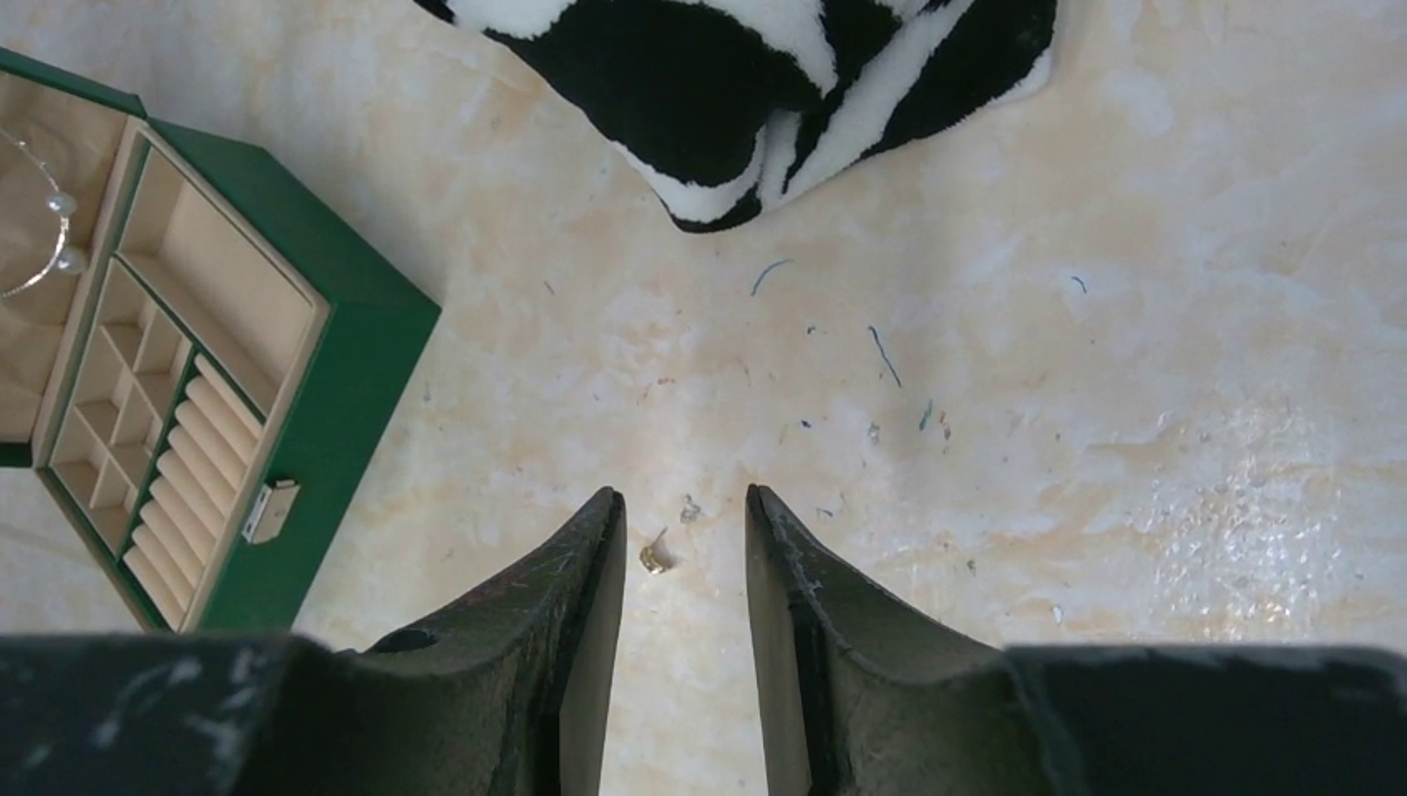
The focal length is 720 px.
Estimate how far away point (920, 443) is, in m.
0.25
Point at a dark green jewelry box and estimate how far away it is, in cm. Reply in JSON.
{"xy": [208, 364], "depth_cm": 34.5}
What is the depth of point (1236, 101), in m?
0.21
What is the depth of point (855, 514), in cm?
26.5
